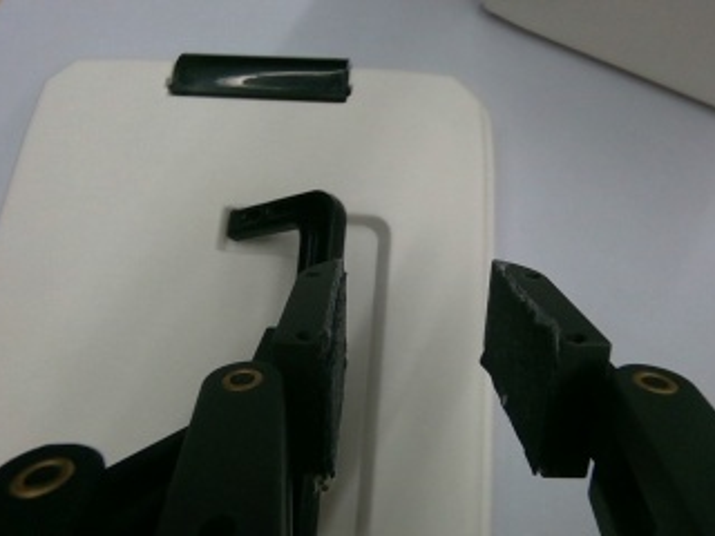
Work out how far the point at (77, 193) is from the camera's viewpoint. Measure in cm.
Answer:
18.0
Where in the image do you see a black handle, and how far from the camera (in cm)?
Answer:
(287, 211), 15.7 centimetres
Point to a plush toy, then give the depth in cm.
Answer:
plush toy not visible
